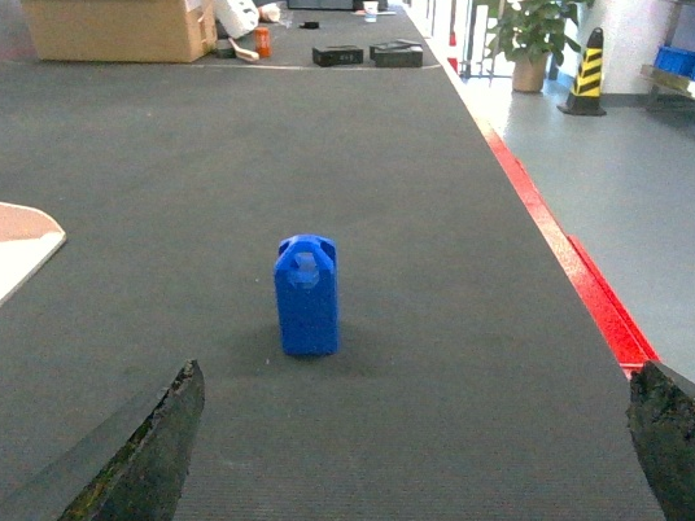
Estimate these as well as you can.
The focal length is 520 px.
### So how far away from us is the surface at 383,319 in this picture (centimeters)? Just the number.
45.3

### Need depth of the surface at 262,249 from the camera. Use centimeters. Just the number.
56.5

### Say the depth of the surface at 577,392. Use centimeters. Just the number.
37.9

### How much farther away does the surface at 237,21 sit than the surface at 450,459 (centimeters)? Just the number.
152.3

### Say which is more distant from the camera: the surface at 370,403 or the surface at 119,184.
surface at 119,184

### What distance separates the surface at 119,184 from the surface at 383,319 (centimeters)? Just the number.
47.3

